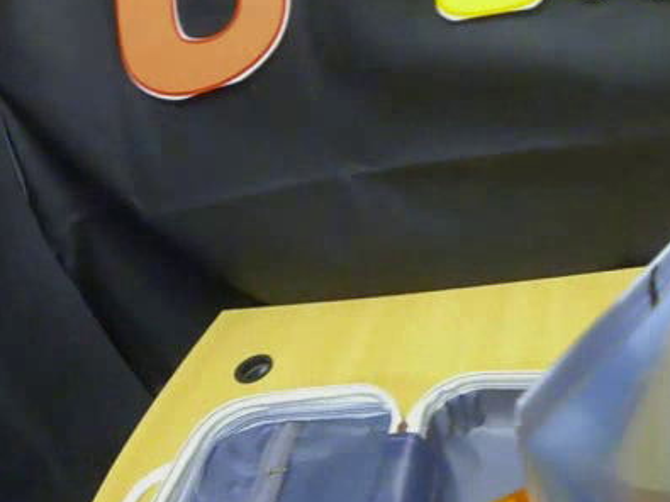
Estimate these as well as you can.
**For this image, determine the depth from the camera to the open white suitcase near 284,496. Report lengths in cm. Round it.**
38 cm

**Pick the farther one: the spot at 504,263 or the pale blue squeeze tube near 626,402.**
The spot at 504,263

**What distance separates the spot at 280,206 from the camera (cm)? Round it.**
67 cm

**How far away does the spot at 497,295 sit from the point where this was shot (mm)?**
596 mm

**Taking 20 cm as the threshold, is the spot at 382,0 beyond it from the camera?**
Yep

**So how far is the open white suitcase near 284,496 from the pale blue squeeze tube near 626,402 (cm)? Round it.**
37 cm

